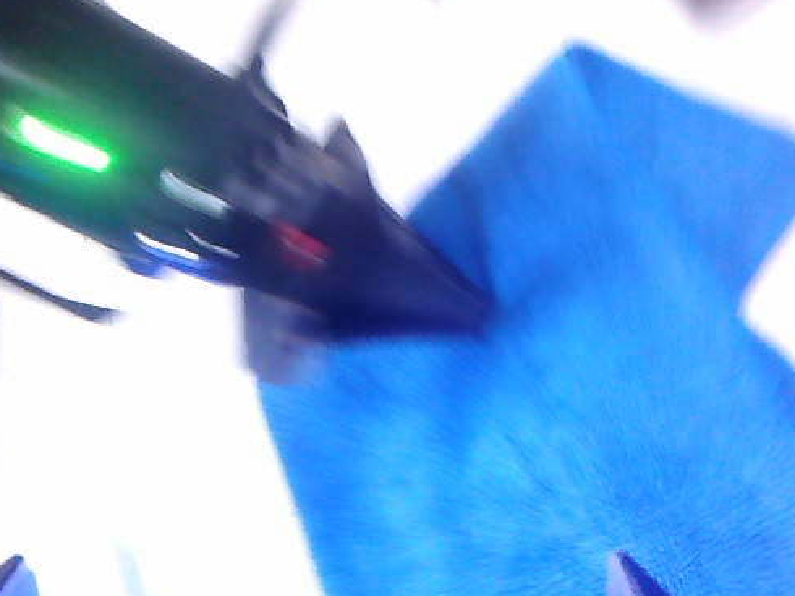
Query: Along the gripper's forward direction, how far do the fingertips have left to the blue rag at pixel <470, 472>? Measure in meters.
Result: roughly 0.104 m
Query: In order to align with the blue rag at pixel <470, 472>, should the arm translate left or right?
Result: right
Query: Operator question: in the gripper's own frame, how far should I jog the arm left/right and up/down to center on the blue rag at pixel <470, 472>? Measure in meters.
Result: right: 0.033 m, down: 0.092 m
